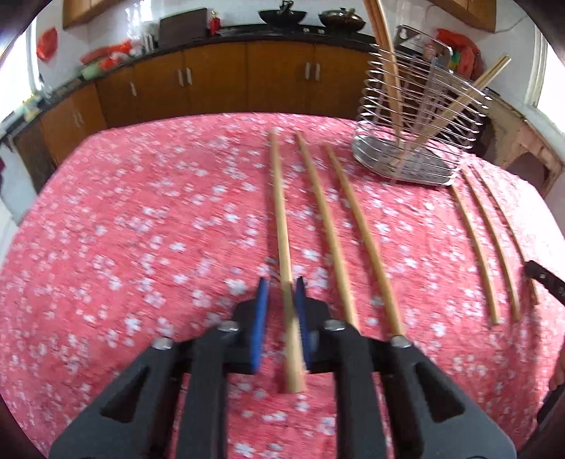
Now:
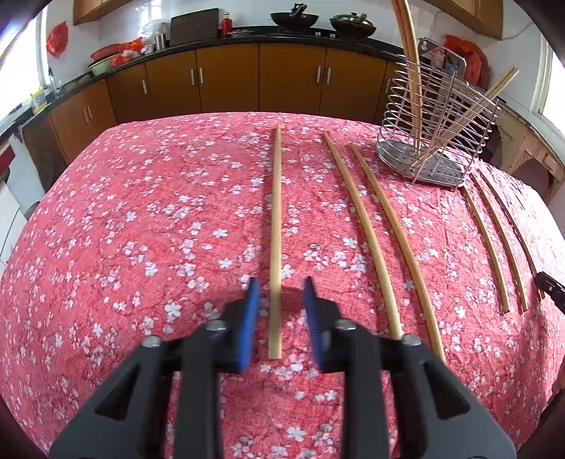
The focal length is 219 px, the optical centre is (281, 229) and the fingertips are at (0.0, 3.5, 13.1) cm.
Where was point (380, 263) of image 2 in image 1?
[341, 278]
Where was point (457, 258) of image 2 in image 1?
[438, 267]
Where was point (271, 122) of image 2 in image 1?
[245, 125]
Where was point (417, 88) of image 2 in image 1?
[393, 79]
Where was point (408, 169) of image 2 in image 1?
[387, 168]
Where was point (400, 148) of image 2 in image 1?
[378, 146]
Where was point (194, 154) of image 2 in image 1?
[164, 163]
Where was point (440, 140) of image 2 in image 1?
[422, 135]
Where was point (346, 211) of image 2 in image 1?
[311, 219]
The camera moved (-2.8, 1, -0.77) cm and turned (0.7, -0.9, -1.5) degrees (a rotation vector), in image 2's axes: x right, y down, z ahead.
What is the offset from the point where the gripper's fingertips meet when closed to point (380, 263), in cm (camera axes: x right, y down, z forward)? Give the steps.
Match in image 1: (341, 278)
Lens distortion: too large to triangulate
Estimated depth ≈ 13.8 cm
Right of the camera ≈ 6.8 cm
Down from the camera ≈ 2.3 cm
From the fingertips = (right, down, depth) − fingertips = (6.8, 2.3, 13.8) − (0.0, 3.5, 13.1) = (6.8, -1.2, 0.7) cm
Would closing now pinch that exact spot? no
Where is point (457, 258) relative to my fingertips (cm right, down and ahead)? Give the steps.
Match in image 1: (438, 267)
Lens distortion: too large to triangulate
Estimated depth ≈ 14.6 cm
Right of the camera ≈ 15.5 cm
Down from the camera ≈ 2.6 cm
From the fingertips = (right, down, depth) − fingertips = (15.5, 2.6, 14.6) − (0.0, 3.5, 13.1) = (15.5, -0.9, 1.5) cm
Would closing now pinch that exact spot? no
